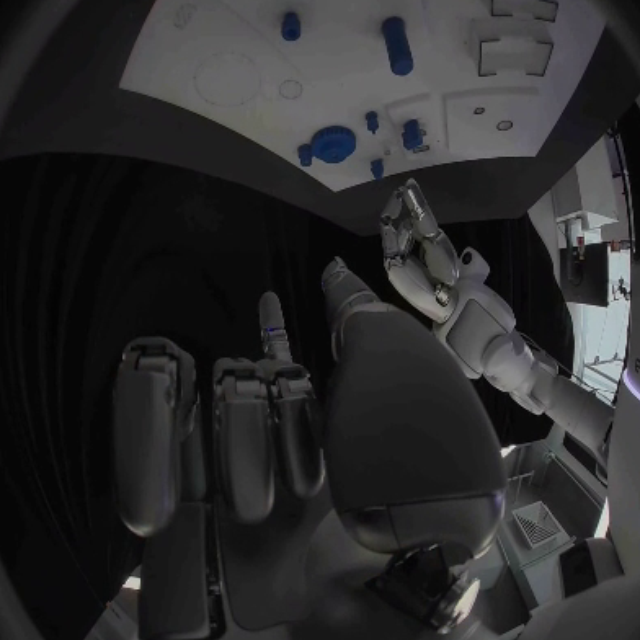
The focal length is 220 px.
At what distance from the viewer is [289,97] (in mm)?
186

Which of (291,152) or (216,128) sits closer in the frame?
(216,128)

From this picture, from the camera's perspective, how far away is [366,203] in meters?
0.527

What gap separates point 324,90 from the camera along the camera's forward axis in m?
0.182

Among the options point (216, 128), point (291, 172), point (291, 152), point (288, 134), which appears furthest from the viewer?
point (291, 172)

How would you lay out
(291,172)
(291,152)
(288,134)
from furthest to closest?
(291,172) → (291,152) → (288,134)

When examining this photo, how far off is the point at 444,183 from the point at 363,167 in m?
0.195

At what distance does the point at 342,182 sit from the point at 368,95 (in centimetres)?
21.3

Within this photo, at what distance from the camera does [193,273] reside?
2.117 feet

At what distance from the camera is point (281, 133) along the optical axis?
241mm

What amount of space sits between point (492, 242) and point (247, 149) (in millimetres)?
1338

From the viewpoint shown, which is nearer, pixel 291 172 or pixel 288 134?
pixel 288 134

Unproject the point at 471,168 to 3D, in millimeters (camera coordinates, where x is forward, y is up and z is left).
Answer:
(315, 230, -276)

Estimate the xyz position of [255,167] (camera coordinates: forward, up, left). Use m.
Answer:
(0.320, 0.200, 0.105)

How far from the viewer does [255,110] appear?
0.196m

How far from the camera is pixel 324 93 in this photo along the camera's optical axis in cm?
18.6

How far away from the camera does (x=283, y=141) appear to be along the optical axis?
25.8 cm

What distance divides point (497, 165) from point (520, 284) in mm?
1167

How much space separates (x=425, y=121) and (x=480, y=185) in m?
0.272

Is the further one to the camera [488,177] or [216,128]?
[488,177]

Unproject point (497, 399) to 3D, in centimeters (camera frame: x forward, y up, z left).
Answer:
(98.8, -35.4, -103.1)

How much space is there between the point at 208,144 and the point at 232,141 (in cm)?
3.3

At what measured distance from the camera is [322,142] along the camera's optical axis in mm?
252
